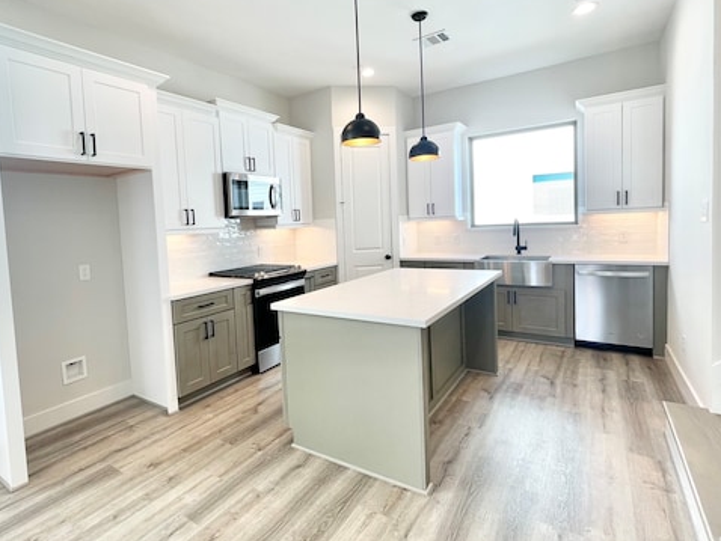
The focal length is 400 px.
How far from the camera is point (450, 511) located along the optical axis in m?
2.07

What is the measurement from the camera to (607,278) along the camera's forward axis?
4214 mm

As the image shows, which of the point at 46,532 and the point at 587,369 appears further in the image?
the point at 587,369

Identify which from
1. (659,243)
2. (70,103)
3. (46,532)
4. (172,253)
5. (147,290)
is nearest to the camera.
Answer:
(46,532)

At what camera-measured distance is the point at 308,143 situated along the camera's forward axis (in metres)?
4.90

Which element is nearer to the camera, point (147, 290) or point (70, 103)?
point (70, 103)

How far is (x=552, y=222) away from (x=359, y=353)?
139 inches

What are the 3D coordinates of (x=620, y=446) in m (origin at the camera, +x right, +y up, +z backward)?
(1.50, -1.02, -2.64)

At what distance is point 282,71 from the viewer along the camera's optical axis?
13.6ft

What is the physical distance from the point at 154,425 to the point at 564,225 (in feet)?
15.0

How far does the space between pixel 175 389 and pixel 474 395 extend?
2.32 meters

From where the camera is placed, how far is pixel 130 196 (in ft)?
9.74

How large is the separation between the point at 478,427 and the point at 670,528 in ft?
3.37

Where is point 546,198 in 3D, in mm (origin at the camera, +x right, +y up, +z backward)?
(2120, 867, -4929)

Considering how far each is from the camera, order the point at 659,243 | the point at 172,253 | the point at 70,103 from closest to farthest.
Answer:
1. the point at 70,103
2. the point at 172,253
3. the point at 659,243

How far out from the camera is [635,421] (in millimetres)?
2957

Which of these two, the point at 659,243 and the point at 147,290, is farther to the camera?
the point at 659,243

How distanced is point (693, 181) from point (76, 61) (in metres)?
4.11

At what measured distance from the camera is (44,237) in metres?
2.63

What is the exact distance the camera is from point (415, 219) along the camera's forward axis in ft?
17.2

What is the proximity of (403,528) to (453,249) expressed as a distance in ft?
12.8

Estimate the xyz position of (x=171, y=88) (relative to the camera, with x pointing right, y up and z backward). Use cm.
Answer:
(-178, 172, -348)

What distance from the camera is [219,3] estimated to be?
8.90 feet
